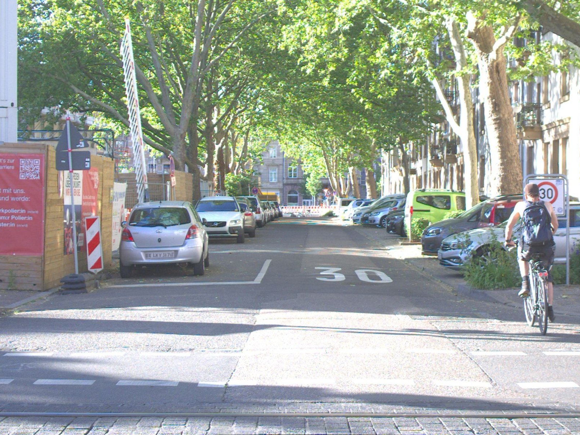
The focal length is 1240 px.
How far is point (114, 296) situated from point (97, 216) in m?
4.78

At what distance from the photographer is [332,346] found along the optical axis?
44.0ft

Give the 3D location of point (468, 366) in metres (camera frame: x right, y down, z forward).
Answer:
(1.71, 1.42, 11.91)

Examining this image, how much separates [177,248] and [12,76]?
4.56 meters

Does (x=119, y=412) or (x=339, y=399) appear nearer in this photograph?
(x=119, y=412)

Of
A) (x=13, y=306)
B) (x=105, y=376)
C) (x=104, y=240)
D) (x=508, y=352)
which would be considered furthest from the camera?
(x=104, y=240)

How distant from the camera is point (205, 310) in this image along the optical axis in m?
17.5

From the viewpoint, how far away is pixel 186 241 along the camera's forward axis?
968 inches

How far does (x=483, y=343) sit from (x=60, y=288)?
10056 millimetres

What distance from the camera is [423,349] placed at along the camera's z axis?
13.1 m

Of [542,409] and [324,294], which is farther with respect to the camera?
[324,294]

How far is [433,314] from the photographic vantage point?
17.2 m

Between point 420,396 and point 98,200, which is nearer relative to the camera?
point 420,396

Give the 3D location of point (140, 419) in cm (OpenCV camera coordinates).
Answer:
(-109, 145, 903)

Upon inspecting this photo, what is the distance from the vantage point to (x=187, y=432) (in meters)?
8.63

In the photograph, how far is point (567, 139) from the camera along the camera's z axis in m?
50.5

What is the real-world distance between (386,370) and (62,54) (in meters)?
44.3

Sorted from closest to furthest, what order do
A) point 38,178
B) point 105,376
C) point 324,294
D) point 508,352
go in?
point 105,376 < point 508,352 < point 324,294 < point 38,178

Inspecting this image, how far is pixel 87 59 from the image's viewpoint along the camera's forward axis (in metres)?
66.0

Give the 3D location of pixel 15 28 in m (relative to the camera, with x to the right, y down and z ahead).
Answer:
(-5.16, -3.52, 23.39)

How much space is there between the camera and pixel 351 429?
8.73 metres

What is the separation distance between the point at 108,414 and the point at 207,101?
60.7m

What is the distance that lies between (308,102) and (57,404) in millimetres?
67712
